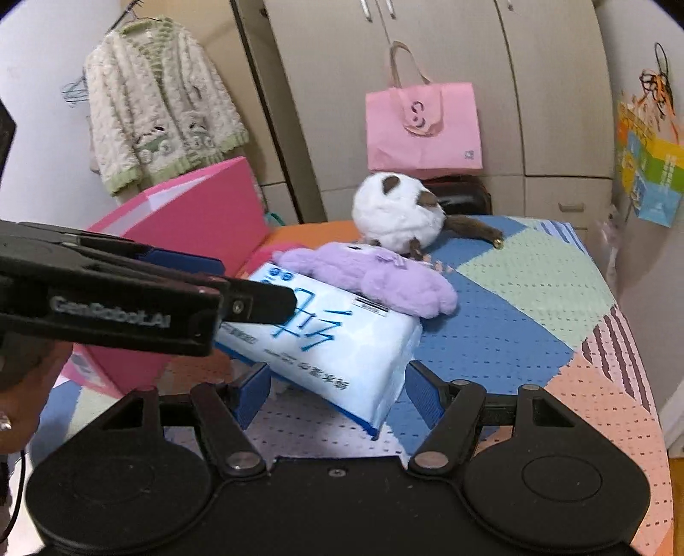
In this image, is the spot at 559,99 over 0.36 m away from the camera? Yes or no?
Yes

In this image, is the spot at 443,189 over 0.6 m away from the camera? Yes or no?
Yes

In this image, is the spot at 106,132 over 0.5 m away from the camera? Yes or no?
Yes

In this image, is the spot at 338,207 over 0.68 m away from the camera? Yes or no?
Yes

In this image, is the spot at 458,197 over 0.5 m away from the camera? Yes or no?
Yes

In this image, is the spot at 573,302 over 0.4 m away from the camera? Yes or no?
No

